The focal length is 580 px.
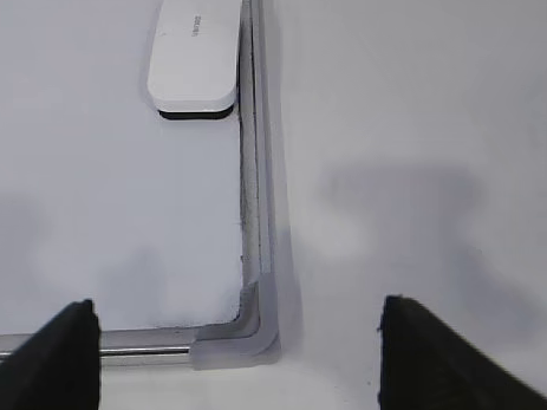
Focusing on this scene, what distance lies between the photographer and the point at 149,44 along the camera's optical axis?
0.45 m

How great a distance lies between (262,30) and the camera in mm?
462

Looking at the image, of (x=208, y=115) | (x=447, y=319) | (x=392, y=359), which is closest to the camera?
(x=392, y=359)

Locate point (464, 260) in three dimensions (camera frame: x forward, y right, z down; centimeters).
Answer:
(34.3, 11.0, 3.2)

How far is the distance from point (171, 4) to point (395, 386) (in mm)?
415

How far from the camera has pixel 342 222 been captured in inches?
14.07

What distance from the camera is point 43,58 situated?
443 mm

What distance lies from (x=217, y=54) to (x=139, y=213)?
0.14 meters

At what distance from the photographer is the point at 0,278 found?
0.33m

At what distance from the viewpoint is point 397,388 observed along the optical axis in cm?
10.9

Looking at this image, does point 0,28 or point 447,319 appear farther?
point 0,28

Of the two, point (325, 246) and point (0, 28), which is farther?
point (0, 28)

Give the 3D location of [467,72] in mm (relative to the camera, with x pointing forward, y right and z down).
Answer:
(432, 140, -96)

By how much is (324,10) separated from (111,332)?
12.15 inches

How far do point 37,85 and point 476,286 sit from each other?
0.33 m

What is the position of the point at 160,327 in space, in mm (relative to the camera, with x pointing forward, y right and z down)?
(317, -63, 68)

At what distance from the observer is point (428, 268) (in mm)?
340

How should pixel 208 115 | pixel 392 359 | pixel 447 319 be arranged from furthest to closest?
pixel 208 115
pixel 447 319
pixel 392 359

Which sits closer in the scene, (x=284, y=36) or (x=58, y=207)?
(x=58, y=207)

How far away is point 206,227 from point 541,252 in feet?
0.65

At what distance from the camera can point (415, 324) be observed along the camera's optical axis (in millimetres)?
103

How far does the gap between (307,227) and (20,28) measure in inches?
11.59

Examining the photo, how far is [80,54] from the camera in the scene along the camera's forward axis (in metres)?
0.45
